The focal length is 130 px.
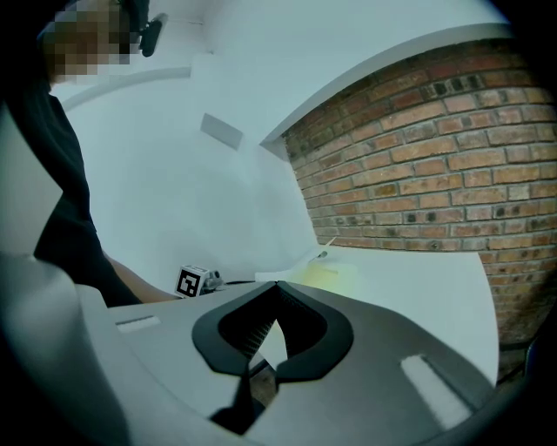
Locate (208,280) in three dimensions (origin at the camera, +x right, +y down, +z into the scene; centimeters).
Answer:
(-15.7, 13.3, 25.4)

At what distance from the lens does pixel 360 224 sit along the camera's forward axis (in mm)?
544

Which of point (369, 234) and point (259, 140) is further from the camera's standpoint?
point (259, 140)

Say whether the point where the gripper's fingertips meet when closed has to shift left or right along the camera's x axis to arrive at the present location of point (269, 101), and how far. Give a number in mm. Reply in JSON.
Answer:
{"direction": "left", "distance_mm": 35}

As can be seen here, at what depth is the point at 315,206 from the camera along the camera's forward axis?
0.706 meters

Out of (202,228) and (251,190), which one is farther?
(251,190)

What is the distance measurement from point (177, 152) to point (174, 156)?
0.029m

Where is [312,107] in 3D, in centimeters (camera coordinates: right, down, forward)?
(13.2, -44.1, 41.3)

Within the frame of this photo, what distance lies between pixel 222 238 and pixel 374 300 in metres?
0.704

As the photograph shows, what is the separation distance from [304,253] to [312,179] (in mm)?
429

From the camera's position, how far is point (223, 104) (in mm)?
509

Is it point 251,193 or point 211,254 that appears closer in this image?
point 211,254

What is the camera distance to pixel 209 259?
23.90 inches

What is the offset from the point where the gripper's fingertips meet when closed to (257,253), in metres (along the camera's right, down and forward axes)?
(-0.125, 0.150, 0.652)

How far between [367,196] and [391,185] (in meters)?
0.105

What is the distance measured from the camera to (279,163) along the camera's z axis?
0.684m

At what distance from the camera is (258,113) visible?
512 millimetres

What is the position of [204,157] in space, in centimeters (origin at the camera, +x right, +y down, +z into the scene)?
(-39.3, -33.2, 60.1)

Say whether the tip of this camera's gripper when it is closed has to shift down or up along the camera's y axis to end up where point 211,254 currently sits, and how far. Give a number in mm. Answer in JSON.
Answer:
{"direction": "down", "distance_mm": 126}

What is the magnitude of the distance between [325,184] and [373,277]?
1.490 feet

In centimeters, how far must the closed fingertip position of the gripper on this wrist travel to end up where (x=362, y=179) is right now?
54.4

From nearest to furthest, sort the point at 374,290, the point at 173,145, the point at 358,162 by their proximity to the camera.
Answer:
the point at 374,290 → the point at 358,162 → the point at 173,145

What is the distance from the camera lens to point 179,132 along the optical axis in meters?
0.515

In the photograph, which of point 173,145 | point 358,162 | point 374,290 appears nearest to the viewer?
point 374,290

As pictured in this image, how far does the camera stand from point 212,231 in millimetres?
625

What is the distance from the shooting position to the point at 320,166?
0.586m

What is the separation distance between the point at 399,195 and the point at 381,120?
0.277 metres
